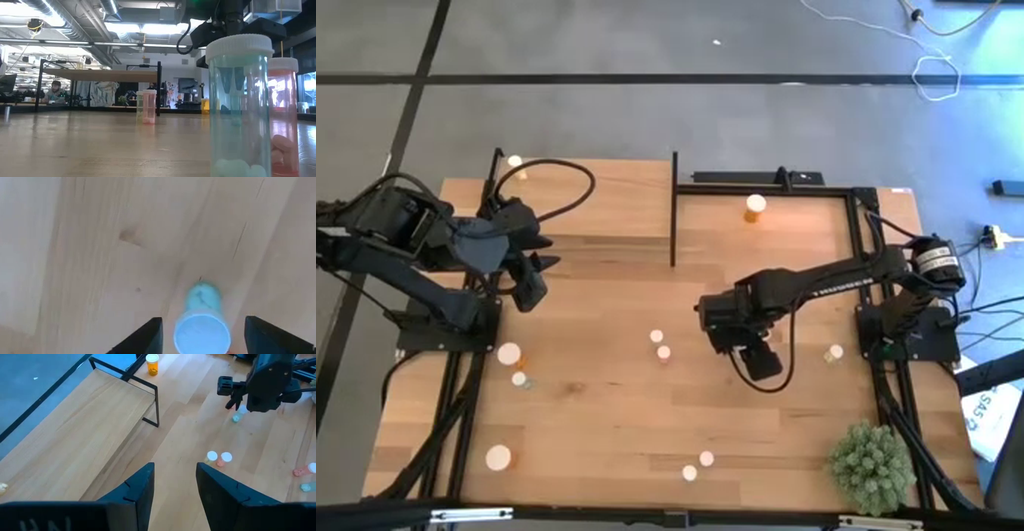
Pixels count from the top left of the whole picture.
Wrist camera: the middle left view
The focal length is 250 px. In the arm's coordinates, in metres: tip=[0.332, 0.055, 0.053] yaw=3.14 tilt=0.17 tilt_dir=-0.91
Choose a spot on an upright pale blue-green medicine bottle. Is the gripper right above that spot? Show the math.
Upright pale blue-green medicine bottle: pixel (201, 333)
Spot straight below the gripper: (205, 329)
Error right in the picture ≈ -0.002 m
Error up in the picture ≈ -0.002 m
Picture right, in the arm's axes = (cos(yaw), sin(yaw)) = (cos(3.14), sin(3.14)) = (-1.000, 0.002)
Picture up, in the arm's axes = (-sin(yaw), cos(yaw)) = (-0.002, -1.000)
Move = error right × picture right + error up × picture up = -0.002 × (-1.000, 0.002) + (-0.002) × (-0.002, -1.000) = (0.002, 0.002) m
New position = tip + move = (0.332, 0.055) + (0.002, 0.002) = (0.334, 0.057) m
Length of the move = √(0.002² + 0.002²) = 0.003 m
Lined up (within 0.02 m)? 0.003 < 0.02, so yes
